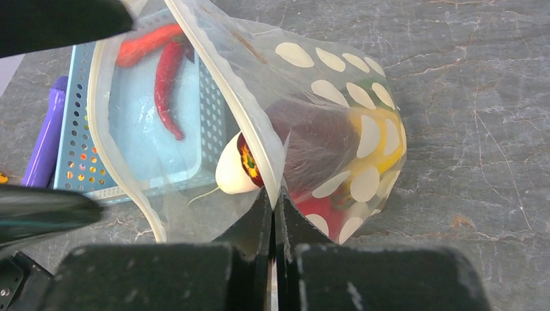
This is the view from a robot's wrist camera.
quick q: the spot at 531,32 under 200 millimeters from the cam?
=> no
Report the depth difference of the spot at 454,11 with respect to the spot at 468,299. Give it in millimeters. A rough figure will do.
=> about 317 millimeters
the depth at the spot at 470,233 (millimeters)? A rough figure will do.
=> about 277 millimeters
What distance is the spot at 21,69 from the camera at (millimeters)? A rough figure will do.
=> about 608 millimeters
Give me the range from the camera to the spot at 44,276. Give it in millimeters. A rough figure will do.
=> about 428 millimeters
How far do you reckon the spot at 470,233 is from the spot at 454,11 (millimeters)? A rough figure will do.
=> about 260 millimeters
